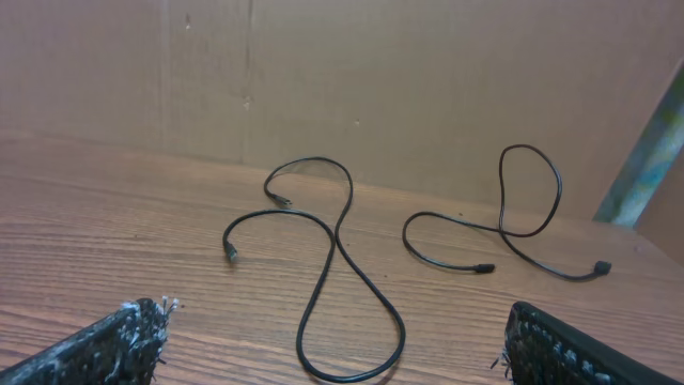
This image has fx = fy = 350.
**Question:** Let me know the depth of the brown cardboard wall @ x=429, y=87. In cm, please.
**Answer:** 56.5 cm

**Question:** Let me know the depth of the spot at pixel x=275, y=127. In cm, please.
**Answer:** 60.8 cm

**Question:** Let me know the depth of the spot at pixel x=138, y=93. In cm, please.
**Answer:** 59.5 cm

